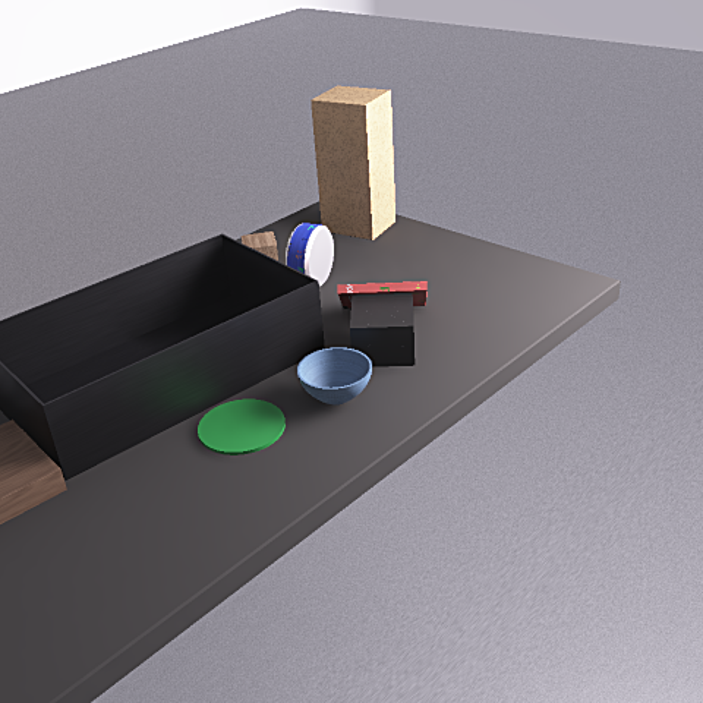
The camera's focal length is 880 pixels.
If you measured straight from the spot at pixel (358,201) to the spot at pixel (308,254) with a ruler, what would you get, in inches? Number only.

7

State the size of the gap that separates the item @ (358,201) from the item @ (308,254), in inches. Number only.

4

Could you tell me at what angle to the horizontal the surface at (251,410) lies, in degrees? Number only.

0

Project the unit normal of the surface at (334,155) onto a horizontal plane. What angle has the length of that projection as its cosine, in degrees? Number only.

0

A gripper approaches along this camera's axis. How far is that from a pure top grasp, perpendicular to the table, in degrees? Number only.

58

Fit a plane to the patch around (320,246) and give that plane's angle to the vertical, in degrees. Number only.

1

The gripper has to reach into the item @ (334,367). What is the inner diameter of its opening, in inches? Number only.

3

